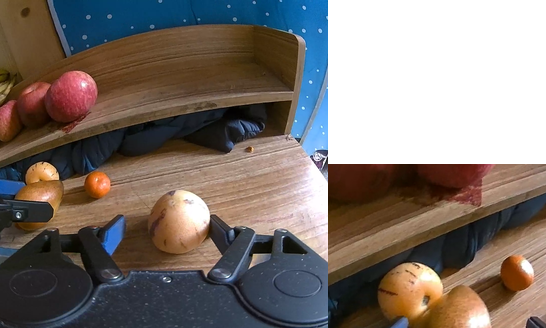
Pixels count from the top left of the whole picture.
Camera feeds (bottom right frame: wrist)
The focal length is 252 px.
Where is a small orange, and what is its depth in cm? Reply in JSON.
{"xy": [516, 273], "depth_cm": 19.8}
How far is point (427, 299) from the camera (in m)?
0.17
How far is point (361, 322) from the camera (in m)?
0.18
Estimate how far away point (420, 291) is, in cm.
16.2
